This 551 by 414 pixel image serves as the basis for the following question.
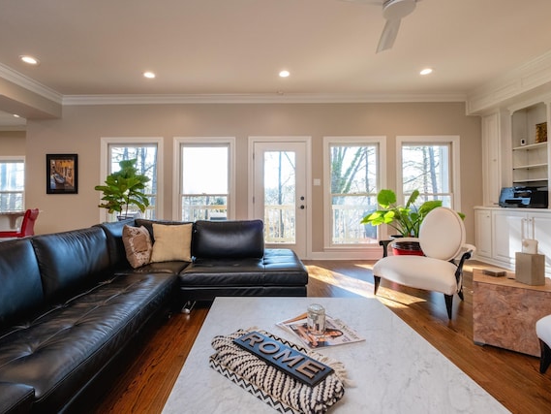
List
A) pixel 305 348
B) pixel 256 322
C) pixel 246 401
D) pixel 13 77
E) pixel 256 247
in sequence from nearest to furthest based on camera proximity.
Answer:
1. pixel 246 401
2. pixel 305 348
3. pixel 256 322
4. pixel 256 247
5. pixel 13 77

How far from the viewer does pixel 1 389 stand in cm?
78

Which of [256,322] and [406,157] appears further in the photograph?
[406,157]

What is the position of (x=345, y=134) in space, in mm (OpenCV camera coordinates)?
(1214, -1263, 4558)

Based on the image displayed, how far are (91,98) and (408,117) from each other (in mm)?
5445

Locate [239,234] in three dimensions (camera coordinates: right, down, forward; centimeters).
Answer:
(-41, 31, 298)

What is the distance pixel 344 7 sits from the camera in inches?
95.7

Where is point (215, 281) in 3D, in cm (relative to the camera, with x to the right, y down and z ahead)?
(-55, 68, 238)

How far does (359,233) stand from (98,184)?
465 cm

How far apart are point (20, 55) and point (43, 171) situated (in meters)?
1.95

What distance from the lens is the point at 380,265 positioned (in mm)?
2733

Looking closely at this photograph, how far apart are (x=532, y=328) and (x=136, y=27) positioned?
4251 millimetres

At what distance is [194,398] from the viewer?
2.75 feet

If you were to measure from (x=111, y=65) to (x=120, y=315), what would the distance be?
345 centimetres

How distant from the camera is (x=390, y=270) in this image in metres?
2.62

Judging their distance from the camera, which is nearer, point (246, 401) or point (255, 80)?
point (246, 401)

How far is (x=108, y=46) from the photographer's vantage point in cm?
303

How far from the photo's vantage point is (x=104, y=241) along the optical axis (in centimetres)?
235

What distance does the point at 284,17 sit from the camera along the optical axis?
102 inches

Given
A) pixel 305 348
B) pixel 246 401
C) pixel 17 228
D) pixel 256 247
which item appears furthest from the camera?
pixel 17 228

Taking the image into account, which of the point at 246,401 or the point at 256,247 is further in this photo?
the point at 256,247

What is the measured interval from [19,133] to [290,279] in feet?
23.9

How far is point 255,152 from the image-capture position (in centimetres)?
456
